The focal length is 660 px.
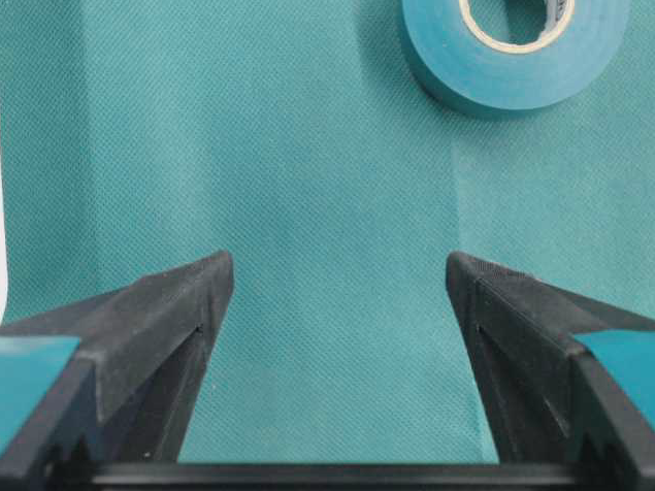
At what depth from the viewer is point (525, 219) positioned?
22.2 centimetres

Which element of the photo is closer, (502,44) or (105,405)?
(105,405)

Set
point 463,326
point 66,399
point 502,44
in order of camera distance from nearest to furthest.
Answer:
point 66,399
point 463,326
point 502,44

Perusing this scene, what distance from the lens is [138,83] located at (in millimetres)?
221

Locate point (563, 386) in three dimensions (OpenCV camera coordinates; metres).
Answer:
(0.035, 0.021, 0.098)

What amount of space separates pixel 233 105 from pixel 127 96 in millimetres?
36

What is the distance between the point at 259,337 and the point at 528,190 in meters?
0.103

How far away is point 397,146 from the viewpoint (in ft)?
0.728

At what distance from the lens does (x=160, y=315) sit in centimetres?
11.9

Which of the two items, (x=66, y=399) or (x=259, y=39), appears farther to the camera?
(x=259, y=39)

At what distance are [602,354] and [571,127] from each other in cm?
14.8

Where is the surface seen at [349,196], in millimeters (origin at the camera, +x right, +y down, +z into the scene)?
(7, -17, 221)

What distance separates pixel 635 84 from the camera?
0.733 feet

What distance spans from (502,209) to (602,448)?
0.471ft

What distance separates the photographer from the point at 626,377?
0.292 ft

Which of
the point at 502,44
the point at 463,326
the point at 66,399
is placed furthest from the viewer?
the point at 502,44

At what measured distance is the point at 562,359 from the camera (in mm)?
97

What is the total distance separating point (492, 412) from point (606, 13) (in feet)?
0.455

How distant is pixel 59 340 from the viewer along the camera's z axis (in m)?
0.097

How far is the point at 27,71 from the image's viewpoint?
22.0 cm

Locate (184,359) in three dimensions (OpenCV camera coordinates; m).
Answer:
(-0.031, 0.024, 0.139)

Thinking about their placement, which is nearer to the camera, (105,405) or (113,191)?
(105,405)

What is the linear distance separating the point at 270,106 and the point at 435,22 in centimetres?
6.0
